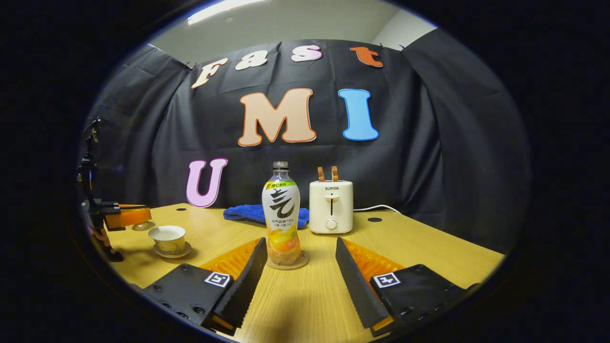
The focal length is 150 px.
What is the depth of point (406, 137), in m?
0.710
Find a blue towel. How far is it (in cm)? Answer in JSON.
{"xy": [244, 212], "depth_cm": 53.1}
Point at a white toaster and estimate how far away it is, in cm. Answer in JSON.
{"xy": [331, 194], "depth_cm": 41.1}
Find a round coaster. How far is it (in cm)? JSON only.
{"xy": [301, 261], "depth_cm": 26.0}
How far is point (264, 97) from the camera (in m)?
0.723
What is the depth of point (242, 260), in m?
0.096
